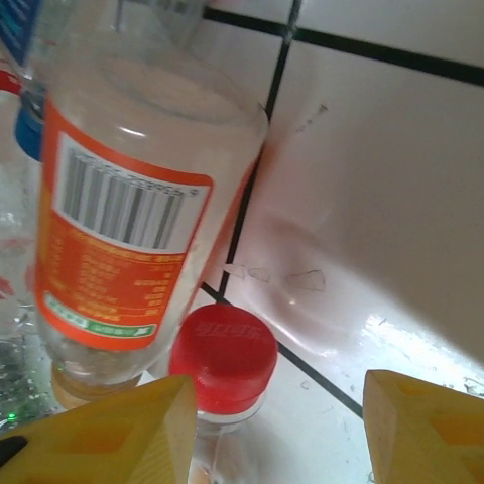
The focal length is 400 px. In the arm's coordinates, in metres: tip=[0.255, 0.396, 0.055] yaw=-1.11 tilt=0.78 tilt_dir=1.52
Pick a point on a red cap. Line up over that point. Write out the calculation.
Red cap: pixel (225, 347)
Spot straight below the gripper: (361, 345)
Error right in the picture ≈ -0.021 m
Error up in the picture ≈ 0.006 m
Picture right, in the arm's axes = (cos(yaw), sin(yaw)) = (cos(-1.11), sin(-1.11)) = (0.445, -0.896)
Picture up, in the arm's axes = (-sin(yaw), cos(yaw)) = (0.896, 0.445)
Move = error right · picture right + error up · picture up = -0.021 · (0.445, -0.896) + 0.006 · (0.896, 0.445) = (-0.004, 0.021) m
Target = tip + move = (0.255, 0.396) + (-0.004, 0.021) = (0.251, 0.417) m
Distance to move = √((-0.004)² + 0.021²) = 0.021 m
Lined up to begin with (within 0.02 m)? 0.021 ≥ 0.02, so no
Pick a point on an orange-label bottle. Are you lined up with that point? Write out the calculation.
Orange-label bottle: pixel (120, 216)
Spot straight below the gripper: (361, 345)
Error right in the picture ≈ -0.037 m
Error up in the picture ≈ 0.042 m
Picture right, in the arm's axes = (cos(yaw), sin(yaw)) = (cos(-1.11), sin(-1.11)) = (0.445, -0.896)
Picture up, in the arm's axes = (-sin(yaw), cos(yaw)) = (0.896, 0.445)
Move = error right · picture right + error up · picture up = -0.037 · (0.445, -0.896) + 0.042 · (0.896, 0.445) = (0.021, 0.052) m
Target = tip + move = (0.255, 0.396) + (0.021, 0.052) = (0.276, 0.448) m
Distance to move = √(0.021² + 0.052²) = 0.056 m
Lined up (within 0.02 m)? 0.056 ≥ 0.02, so no
